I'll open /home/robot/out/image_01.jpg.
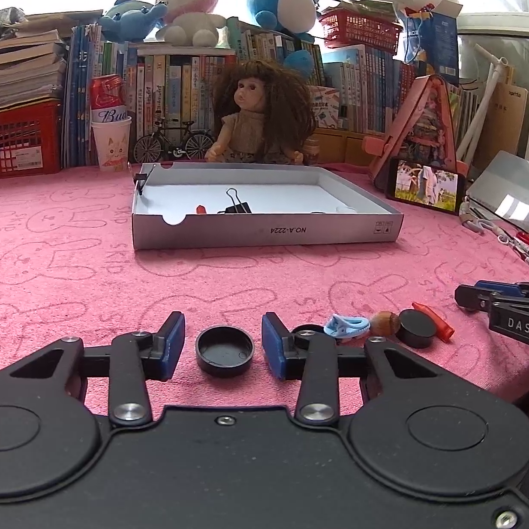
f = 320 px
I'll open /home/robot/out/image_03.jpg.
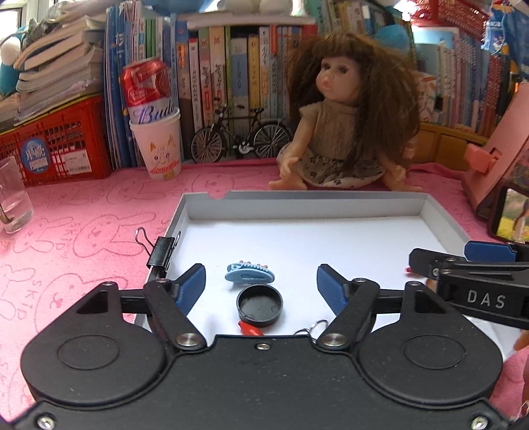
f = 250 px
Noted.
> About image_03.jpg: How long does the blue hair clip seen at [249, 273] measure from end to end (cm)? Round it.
Roughly 4 cm.
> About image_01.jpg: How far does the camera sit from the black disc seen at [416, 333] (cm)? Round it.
19 cm from the camera.
